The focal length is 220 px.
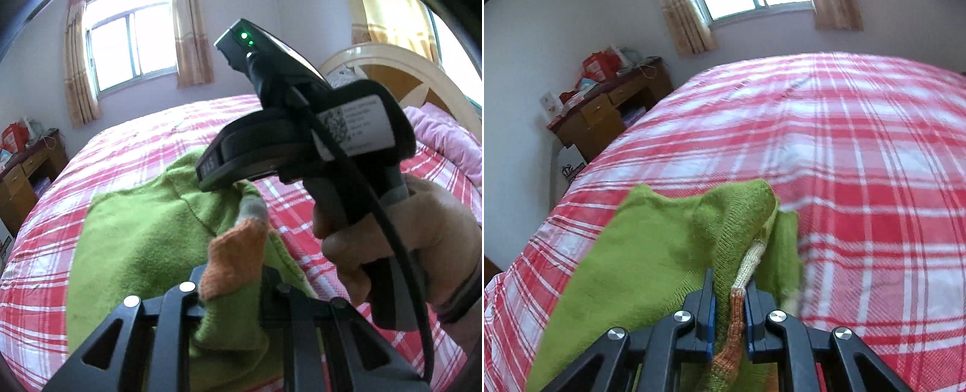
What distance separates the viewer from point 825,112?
1.100 ft

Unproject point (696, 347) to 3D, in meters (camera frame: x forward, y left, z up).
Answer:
(0.064, 0.010, -0.054)

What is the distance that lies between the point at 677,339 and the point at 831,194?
0.19 meters

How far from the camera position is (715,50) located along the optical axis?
176.8 centimetres

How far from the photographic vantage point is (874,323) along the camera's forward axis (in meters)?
0.10

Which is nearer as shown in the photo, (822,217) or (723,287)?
(723,287)

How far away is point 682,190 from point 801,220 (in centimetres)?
15.9

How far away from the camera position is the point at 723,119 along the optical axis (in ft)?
1.44

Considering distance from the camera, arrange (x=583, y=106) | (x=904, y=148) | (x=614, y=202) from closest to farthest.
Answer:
(x=904, y=148) < (x=614, y=202) < (x=583, y=106)

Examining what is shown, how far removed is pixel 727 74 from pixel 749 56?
1138 mm

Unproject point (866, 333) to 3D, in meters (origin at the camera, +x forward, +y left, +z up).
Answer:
(0.099, -0.095, -0.089)

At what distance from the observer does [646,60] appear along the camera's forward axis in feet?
6.22

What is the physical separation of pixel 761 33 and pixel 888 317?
2.12 m

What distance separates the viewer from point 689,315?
0.08 m

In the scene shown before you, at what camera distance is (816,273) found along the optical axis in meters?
0.15

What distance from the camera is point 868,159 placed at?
223mm

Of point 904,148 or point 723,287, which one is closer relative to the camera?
point 723,287

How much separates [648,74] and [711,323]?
218.8cm

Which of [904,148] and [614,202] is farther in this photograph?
[614,202]

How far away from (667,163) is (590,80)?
199.0cm

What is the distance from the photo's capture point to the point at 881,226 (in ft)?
0.51

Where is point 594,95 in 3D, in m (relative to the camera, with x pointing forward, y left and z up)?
(1.294, 0.976, 0.789)

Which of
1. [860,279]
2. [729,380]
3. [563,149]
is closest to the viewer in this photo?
[729,380]
